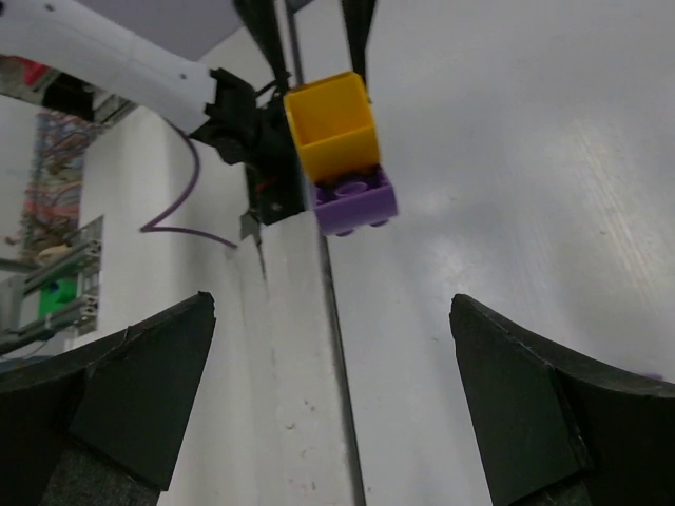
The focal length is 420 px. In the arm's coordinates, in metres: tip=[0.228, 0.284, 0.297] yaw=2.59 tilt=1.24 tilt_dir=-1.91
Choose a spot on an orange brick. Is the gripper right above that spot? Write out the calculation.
Orange brick: pixel (330, 124)
Where the gripper would land: (506, 350)
Error right in the picture ≈ -0.001 m
Error up in the picture ≈ 0.074 m
Picture right, in the arm's axes = (cos(yaw), sin(yaw)) = (cos(2.59), sin(2.59)) = (-0.852, 0.524)
Picture up, in the arm's axes = (-sin(yaw), cos(yaw)) = (-0.524, -0.852)
Move = error right × picture right + error up × picture up = -0.001 × (-0.852, 0.524) + 0.074 × (-0.524, -0.852) = (-0.038, -0.064) m
Target = tip + move = (0.228, 0.284) + (-0.038, -0.064) = (0.190, 0.220) m
Length of the move = √((-0.038)² + (-0.064)²) = 0.074 m
Lined up (within 0.02 m)? 0.074 ≥ 0.02, so no
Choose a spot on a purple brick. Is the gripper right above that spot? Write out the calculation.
Purple brick: pixel (355, 200)
Where the gripper would land: (506, 350)
Error right in the picture ≈ 0.010 m (as if seen from straight overhead; perspective puts the point's pixel left of the landing spot)
Error up in the picture ≈ 0.038 m
Picture right, in the arm's axes = (cos(yaw), sin(yaw)) = (cos(2.59), sin(2.59)) = (-0.852, 0.524)
Picture up, in the arm's axes = (-sin(yaw), cos(yaw)) = (-0.524, -0.852)
Move = error right × picture right + error up × picture up = 0.010 × (-0.852, 0.524) + 0.038 × (-0.524, -0.852) = (-0.028, -0.027) m
Target = tip + move = (0.228, 0.284) + (-0.028, -0.027) = (0.200, 0.257) m
Length of the move = √((-0.028)² + (-0.027)²) = 0.039 m
Lined up (within 0.02 m)? 0.039 ≥ 0.02, so no
